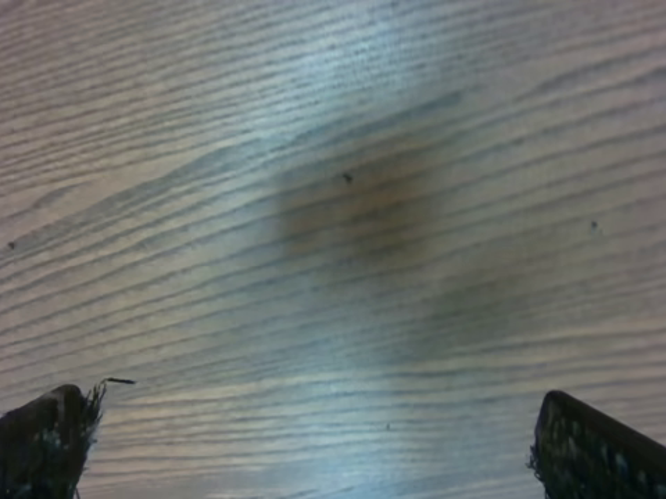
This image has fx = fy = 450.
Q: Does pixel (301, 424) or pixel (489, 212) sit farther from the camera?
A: Of pixel (301, 424) and pixel (489, 212), the more distant from the viewpoint is pixel (301, 424).
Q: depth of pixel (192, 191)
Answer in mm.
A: Pixel (192, 191) has a depth from the camera of 212 millimetres.
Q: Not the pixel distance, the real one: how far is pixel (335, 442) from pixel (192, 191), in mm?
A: A straight line from pixel (335, 442) to pixel (192, 191) would be 152 millimetres long.
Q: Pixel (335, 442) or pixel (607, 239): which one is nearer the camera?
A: Depth-wise, of pixel (335, 442) and pixel (607, 239), the nearer is pixel (607, 239).
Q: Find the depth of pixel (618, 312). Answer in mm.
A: In this image, the depth of pixel (618, 312) is roughly 214 millimetres.
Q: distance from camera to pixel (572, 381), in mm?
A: Looking through the camera, pixel (572, 381) is about 225 millimetres away.
